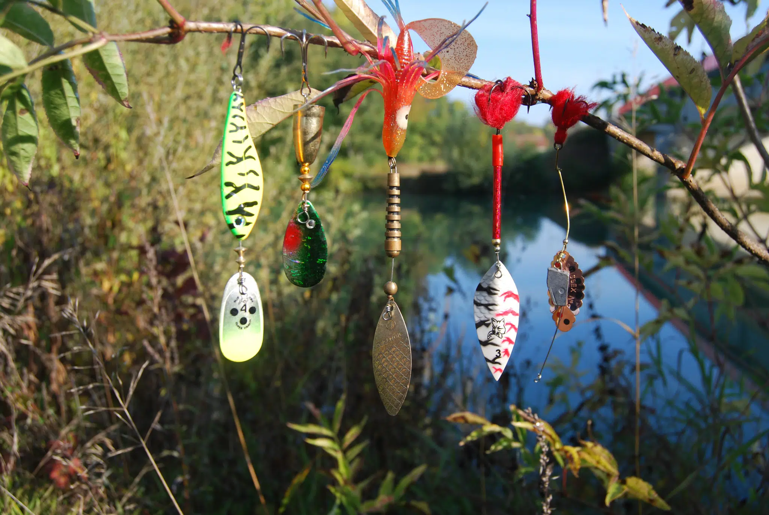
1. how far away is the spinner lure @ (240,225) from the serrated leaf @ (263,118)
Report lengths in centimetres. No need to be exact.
approximately 4 cm
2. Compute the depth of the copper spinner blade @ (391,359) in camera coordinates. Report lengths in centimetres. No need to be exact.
approximately 26 cm
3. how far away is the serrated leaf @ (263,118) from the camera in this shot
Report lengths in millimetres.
approximately 235 mm
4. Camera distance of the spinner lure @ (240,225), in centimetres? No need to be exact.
approximately 24 cm
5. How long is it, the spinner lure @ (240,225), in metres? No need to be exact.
approximately 0.11 m
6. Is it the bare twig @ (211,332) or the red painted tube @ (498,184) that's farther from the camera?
the bare twig
